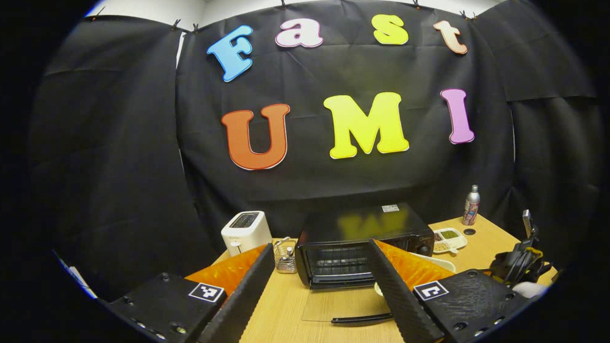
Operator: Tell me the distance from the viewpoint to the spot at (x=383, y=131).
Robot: 72.5 centimetres
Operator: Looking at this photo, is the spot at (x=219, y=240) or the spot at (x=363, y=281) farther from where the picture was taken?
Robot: the spot at (x=219, y=240)
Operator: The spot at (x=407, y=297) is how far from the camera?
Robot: 6.3 centimetres
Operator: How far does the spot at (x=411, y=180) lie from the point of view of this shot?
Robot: 72.6 centimetres
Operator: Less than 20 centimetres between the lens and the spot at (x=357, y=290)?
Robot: no
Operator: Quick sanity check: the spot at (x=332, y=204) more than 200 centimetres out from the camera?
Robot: no
